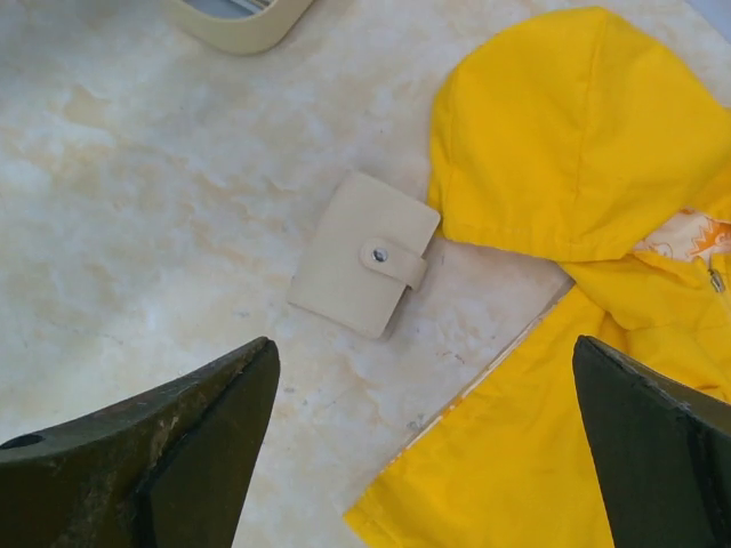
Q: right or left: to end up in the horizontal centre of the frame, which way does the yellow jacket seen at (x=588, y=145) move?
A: Left
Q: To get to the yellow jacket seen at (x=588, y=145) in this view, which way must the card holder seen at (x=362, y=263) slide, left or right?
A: Right
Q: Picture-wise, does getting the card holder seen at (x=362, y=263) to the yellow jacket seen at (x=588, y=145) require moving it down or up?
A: Up
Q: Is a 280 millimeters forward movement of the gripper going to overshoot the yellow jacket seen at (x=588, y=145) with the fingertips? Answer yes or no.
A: Yes
